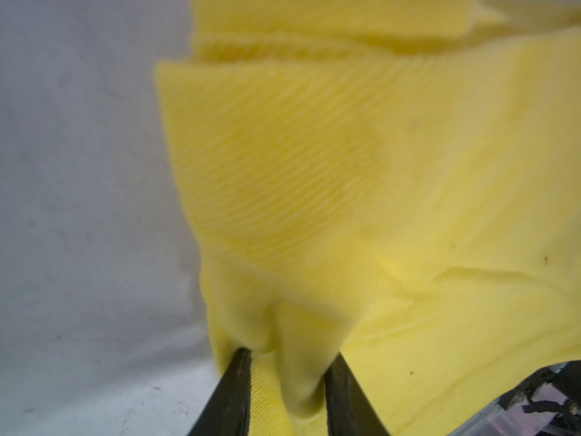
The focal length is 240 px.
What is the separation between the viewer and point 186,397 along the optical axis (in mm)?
98

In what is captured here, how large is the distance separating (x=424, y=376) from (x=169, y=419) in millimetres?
154

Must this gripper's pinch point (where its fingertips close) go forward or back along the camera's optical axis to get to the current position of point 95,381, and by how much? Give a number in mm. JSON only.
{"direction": "back", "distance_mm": 19}

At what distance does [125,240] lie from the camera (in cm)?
6.1

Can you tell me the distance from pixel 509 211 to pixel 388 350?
8.3 cm

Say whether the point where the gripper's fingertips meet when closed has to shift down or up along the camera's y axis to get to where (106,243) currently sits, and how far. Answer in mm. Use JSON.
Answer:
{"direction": "up", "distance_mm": 45}

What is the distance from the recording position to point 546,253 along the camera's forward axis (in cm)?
16.0

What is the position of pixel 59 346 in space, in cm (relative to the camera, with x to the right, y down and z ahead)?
(-6.6, 3.4, 6.5)

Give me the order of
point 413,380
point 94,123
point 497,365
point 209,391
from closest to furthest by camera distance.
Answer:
point 94,123
point 209,391
point 413,380
point 497,365

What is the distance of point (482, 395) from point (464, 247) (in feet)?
0.701

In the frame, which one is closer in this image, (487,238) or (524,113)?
(524,113)

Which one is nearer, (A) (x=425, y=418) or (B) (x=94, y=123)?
(B) (x=94, y=123)

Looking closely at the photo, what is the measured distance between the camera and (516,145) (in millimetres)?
97

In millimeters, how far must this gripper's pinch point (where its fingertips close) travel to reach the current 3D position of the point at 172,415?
49

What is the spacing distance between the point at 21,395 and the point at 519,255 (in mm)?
220

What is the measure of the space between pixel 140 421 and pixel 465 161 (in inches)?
5.88

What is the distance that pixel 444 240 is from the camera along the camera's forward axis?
0.342ft

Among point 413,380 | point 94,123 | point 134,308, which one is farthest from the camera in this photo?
point 413,380

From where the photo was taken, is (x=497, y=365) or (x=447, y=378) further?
(x=497, y=365)

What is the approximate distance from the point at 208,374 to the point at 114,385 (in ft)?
0.108

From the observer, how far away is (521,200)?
118 millimetres

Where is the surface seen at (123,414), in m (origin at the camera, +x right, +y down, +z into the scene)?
(-0.063, 0.068, 0.087)

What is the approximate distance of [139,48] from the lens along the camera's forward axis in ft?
0.155

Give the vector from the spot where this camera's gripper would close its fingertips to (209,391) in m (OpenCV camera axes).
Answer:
(-0.028, 0.019, 0.008)

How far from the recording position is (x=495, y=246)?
0.414 feet

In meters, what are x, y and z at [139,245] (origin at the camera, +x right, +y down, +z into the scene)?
(-0.041, 0.007, 0.063)

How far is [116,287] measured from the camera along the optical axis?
66mm
